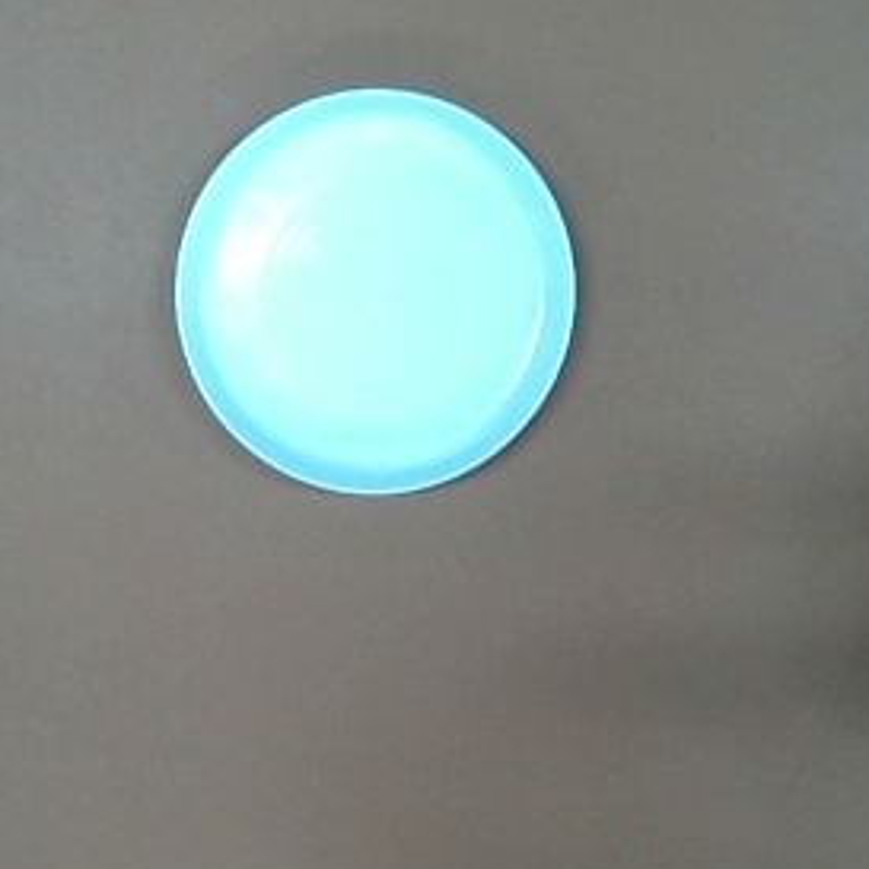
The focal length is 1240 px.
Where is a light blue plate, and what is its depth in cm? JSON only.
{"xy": [377, 249], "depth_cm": 58.1}
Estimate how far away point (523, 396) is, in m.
0.58
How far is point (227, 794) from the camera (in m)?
0.63
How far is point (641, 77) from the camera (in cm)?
56.9
